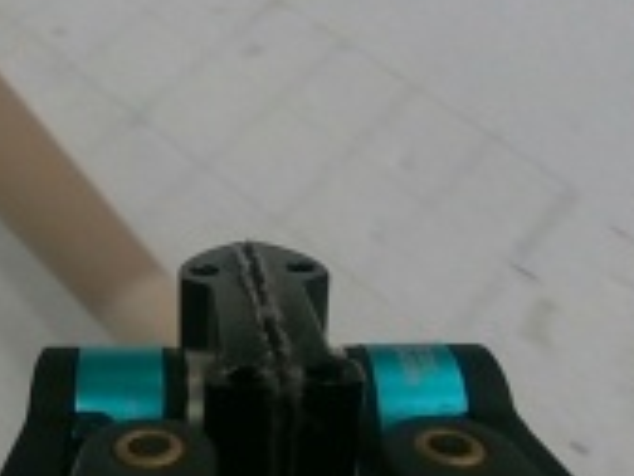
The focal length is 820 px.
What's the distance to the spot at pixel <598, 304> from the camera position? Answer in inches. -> 7 in
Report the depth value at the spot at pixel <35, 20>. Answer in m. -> 0.18 m
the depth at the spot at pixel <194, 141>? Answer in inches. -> 7 in
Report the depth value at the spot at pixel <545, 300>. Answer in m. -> 0.16 m
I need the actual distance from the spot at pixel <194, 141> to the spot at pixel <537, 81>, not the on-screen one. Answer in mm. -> 78 mm
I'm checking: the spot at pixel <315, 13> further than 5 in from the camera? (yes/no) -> yes
